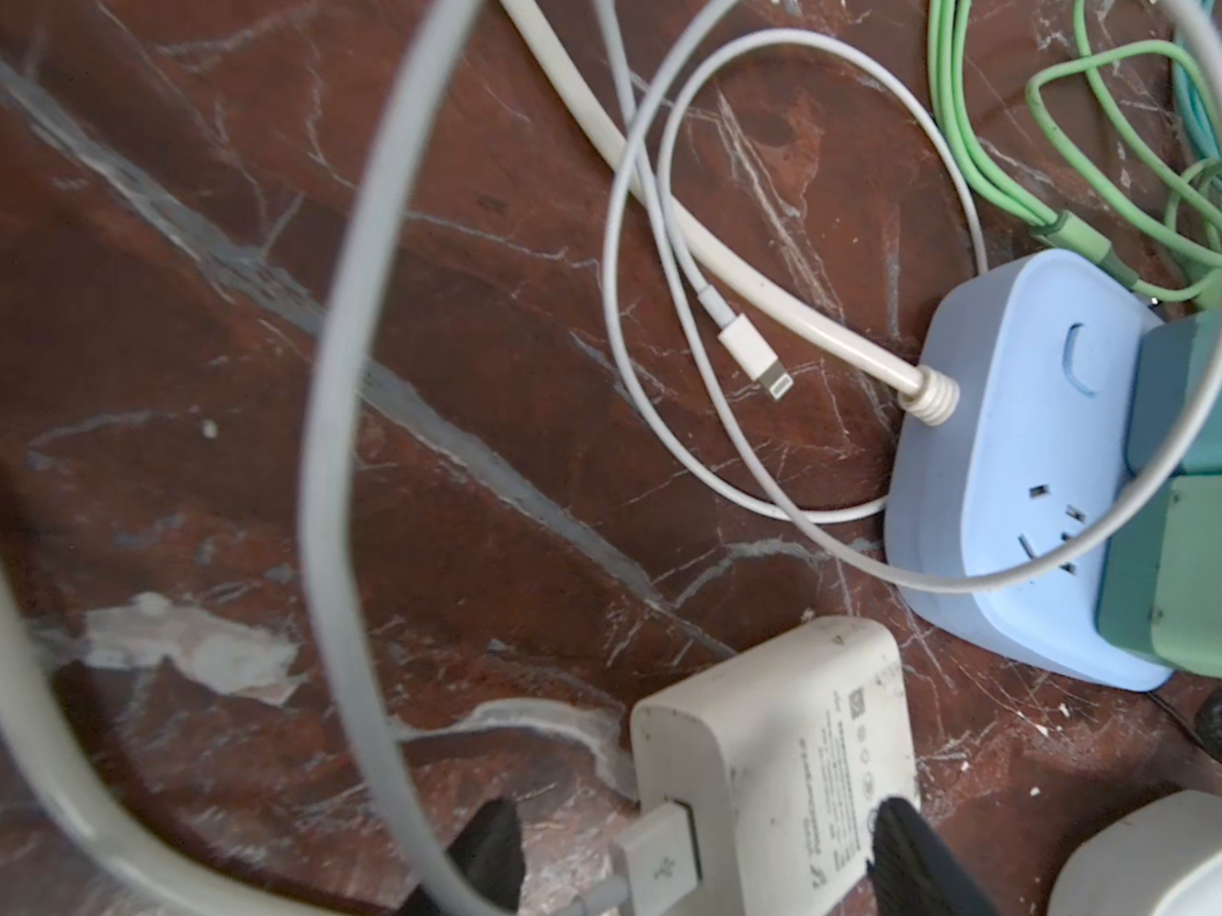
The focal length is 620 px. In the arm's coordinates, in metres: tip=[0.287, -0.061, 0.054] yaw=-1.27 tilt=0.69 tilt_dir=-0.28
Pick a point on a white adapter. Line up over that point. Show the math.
White adapter: at (783, 773)
Spot straight below the gripper: (666, 812)
Gap right in the picture ≈ 0.020 m
Gap up in the picture ≈ 0.005 m
Picture right, in the arm's axes = (cos(yaw), sin(yaw)) = (cos(-1.27), sin(-1.27)) = (0.296, -0.955)
Picture up, in the arm's axes = (-sin(yaw), cos(yaw)) = (0.955, 0.296)
Move = gap right · picture right + gap up · picture up = 0.020 · (0.296, -0.955) + 0.005 · (0.955, 0.296) = (0.011, -0.018) m
Target = tip + move = (0.287, -0.061) + (0.011, -0.018) = (0.298, -0.079) m
Length of the move = √(0.011² + (-0.018)²) = 0.021 m
Already lined up (within 0.02 m)? 0.021 ≥ 0.02, so no
